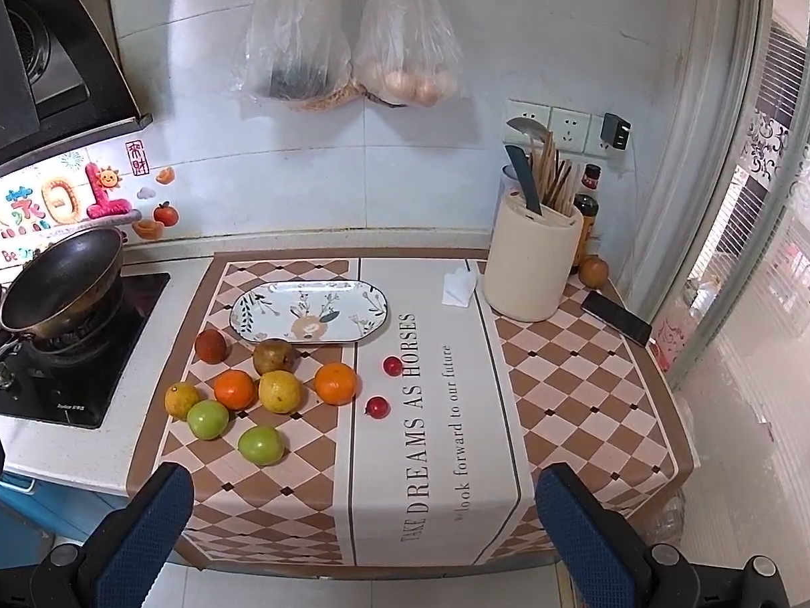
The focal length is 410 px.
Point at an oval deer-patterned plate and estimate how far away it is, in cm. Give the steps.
Position in the image: (298, 311)
Edges: (230, 313), (387, 313)
Apparent size = 387 - 230 = 157 px
Real size: about 28.2 cm
Depth = focal length * real size / apparent size = 410 * 28.2 / 157 = 73.6 cm
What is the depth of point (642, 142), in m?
0.649
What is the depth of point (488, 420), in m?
0.586
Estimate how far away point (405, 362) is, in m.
0.665
